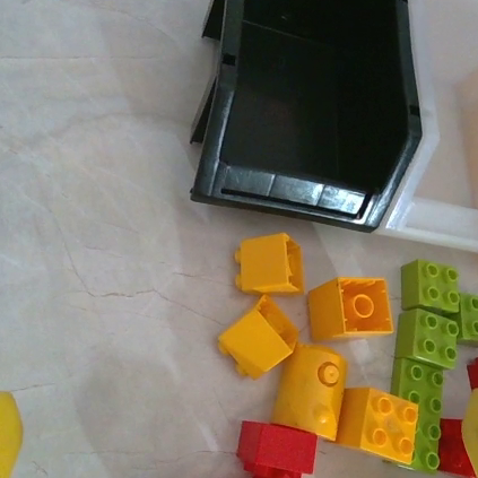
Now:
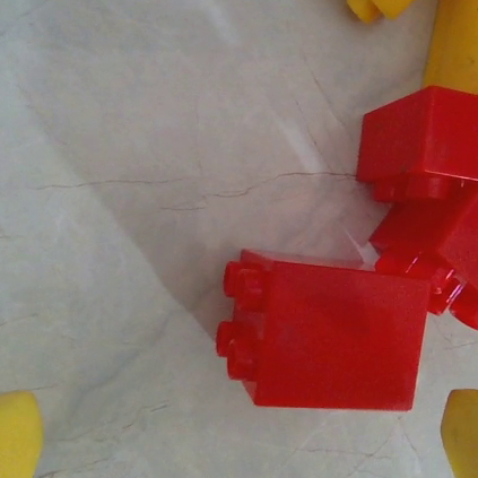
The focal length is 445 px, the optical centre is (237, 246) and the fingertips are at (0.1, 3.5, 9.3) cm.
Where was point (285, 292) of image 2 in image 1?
out of view
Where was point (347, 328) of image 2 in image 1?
out of view
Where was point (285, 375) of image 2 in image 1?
out of view
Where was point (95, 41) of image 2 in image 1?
[113, 380]
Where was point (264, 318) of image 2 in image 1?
out of view
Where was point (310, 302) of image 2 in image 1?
out of view
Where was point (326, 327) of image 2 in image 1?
out of view
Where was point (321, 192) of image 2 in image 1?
[217, 462]
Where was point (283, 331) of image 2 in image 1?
out of view
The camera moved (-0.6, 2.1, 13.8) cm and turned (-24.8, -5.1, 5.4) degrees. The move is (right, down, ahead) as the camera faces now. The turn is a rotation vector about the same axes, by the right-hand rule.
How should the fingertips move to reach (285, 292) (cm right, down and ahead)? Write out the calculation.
In image 1: out of view, so can't triangulate
Estimated depth ≈ 9.3 cm
Right of the camera = (x − centre x) × depth / focal length = (285 − 237) × 9.3 / 445 = 1.0 cm
Down from the camera = (y − centre y) × depth / focal length = (292 − 246) × 9.3 / 445 = 1.0 cm
From the fingertips = (right, down, depth) − fingertips = (1.0, 1.0, 9.3) − (0.1, 3.5, 9.3) = (0.9, -2.5, 0.0) cm
Between the fingers? no
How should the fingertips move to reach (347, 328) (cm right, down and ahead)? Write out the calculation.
In image 1: out of view, so can't triangulate
Estimated depth ≈ 9.6 cm
Right of the camera = (x − centre x) × depth / focal length = (347 − 237) × 9.6 / 445 = 2.4 cm
Down from the camera = (y − centre y) × depth / focal length = (328 − 246) × 9.6 / 445 = 1.8 cm
From the fingertips = (right, down, depth) − fingertips = (2.4, 1.8, 9.6) − (0.1, 3.5, 9.3) = (2.3, -1.7, 0.3) cm
Between the fingers? maybe
